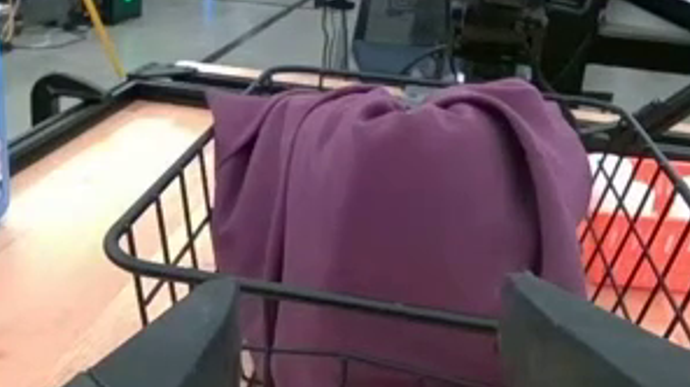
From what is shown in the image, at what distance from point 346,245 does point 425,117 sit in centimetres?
4.9

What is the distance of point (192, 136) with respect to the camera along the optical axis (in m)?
0.71

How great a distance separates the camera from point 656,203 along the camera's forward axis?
50.5 centimetres

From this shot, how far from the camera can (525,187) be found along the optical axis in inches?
9.86

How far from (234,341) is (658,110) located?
71.2cm

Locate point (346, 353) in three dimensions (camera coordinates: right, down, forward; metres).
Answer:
(0.000, 0.054, 0.258)

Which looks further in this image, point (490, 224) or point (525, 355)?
point (490, 224)

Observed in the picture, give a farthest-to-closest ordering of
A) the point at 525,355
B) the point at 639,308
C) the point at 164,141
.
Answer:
1. the point at 164,141
2. the point at 639,308
3. the point at 525,355

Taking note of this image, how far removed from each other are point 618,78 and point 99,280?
0.89 meters

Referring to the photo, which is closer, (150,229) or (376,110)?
(376,110)

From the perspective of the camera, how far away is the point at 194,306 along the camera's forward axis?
0.303 ft

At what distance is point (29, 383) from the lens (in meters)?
0.37

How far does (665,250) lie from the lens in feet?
1.61

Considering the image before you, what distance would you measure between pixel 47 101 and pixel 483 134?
0.60 metres

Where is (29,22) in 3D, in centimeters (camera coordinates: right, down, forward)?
(-199.5, -108.0, 460.6)

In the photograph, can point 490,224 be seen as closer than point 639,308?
Yes

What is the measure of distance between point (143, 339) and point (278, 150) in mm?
236

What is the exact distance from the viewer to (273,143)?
32.1 centimetres

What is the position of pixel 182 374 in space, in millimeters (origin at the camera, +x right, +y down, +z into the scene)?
(-16, 18, 74)

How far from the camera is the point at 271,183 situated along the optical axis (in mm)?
317

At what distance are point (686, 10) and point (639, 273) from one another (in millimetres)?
721

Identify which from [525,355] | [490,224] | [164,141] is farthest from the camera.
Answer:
[164,141]

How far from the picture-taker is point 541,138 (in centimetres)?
26.4
